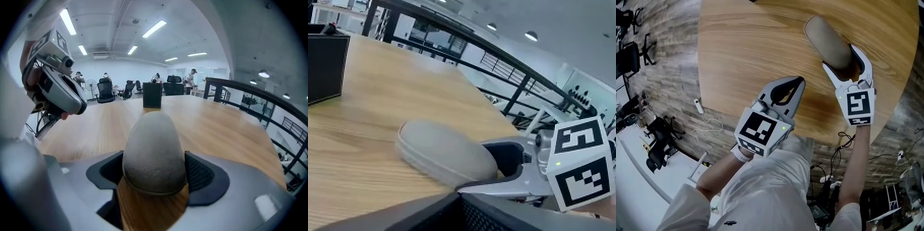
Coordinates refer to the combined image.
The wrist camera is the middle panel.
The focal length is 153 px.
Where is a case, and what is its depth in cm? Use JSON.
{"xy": [444, 151], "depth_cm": 20.4}
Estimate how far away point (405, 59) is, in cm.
66.9
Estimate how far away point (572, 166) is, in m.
0.123
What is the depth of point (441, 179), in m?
0.201
